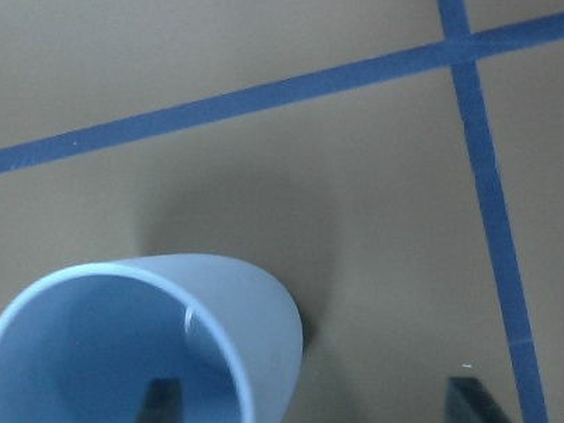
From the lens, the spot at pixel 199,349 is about 26.3 centimetres away.
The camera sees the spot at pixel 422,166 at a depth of 25.8 centimetres.
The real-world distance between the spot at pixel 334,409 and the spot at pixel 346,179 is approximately 9.4 centimetres.
